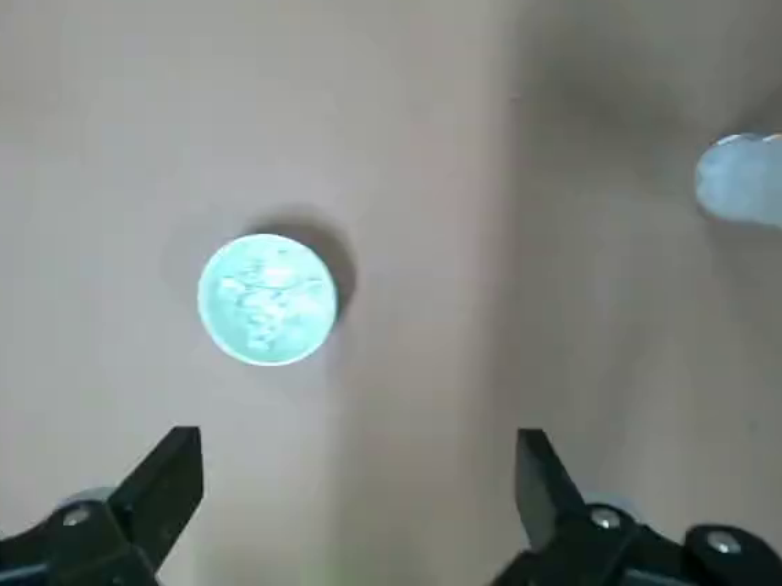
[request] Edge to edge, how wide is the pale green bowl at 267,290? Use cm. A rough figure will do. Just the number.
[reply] 14
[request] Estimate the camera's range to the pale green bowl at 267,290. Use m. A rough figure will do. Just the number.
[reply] 0.56
